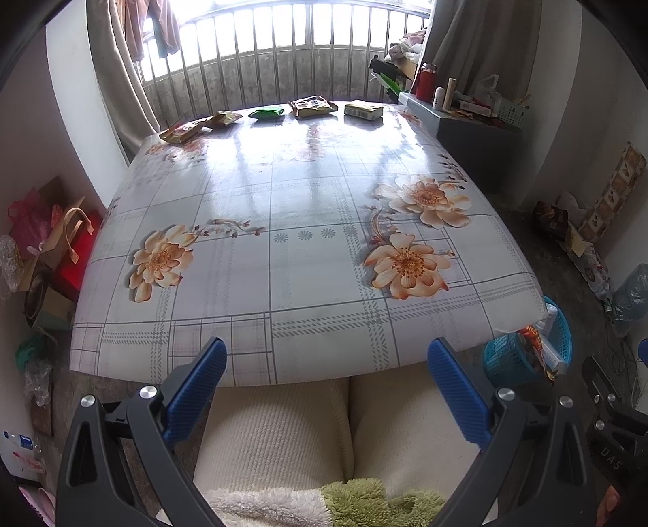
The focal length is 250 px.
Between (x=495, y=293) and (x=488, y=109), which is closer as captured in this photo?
(x=495, y=293)

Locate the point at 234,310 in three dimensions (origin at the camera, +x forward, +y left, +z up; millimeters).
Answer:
(211, 80, -34)

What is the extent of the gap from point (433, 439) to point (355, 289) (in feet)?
0.516

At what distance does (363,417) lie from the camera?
214mm

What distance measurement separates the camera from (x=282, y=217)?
11.01 inches

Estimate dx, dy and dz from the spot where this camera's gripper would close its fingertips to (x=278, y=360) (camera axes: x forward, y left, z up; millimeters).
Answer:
(60, 37, -36)

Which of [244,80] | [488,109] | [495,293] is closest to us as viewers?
[495,293]

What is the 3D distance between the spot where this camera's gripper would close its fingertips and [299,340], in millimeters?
73

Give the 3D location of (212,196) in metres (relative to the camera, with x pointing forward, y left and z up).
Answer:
(0.310, 0.156, 0.106)

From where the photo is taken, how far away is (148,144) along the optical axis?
1.553ft

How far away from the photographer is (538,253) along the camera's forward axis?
0.870m

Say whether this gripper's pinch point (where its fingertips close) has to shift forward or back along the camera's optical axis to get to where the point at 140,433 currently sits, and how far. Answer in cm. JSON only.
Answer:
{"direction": "back", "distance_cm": 8.7}

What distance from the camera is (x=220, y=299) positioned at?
218 millimetres

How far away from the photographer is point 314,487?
0.155 meters

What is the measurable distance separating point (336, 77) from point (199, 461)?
2322 mm

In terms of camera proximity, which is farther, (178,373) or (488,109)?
(488,109)

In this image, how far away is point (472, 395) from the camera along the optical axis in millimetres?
65

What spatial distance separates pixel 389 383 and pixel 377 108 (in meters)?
0.526

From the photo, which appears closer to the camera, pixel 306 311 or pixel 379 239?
pixel 306 311

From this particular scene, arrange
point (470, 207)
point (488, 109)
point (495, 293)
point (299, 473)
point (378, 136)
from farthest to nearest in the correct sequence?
point (488, 109)
point (378, 136)
point (470, 207)
point (495, 293)
point (299, 473)

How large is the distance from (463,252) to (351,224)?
132 mm

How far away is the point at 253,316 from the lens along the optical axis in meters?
0.208

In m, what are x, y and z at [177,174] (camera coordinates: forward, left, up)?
(0.354, 0.254, 0.170)

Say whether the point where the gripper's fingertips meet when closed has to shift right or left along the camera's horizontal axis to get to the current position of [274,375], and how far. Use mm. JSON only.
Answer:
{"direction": "left", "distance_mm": 39}

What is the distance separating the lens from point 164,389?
66 millimetres

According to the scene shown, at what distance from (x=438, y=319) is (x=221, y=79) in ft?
7.444

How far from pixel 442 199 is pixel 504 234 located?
0.100 metres
